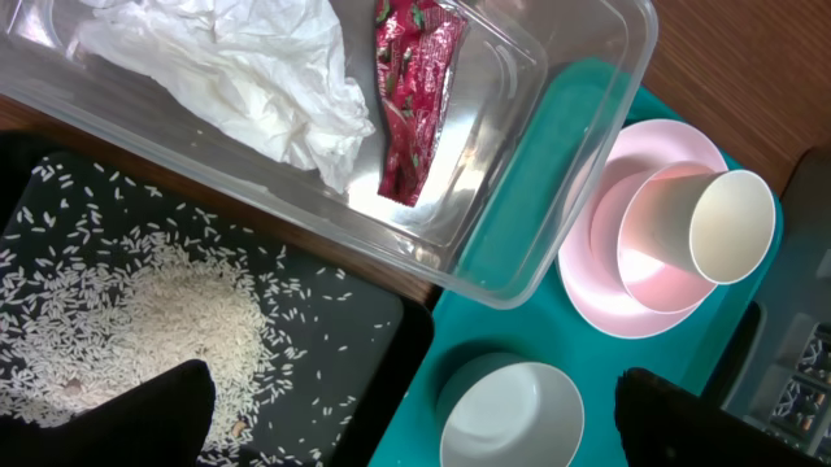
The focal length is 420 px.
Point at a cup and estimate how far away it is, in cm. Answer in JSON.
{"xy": [699, 225], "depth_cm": 29.2}
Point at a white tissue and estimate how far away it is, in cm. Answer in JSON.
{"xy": [243, 56], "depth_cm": 23.3}
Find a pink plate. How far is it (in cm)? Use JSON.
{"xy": [656, 143], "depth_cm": 34.9}
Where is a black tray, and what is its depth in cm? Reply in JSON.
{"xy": [370, 371], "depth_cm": 32.4}
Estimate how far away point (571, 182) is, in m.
0.23
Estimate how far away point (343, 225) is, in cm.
29.7
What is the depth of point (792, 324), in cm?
38.1
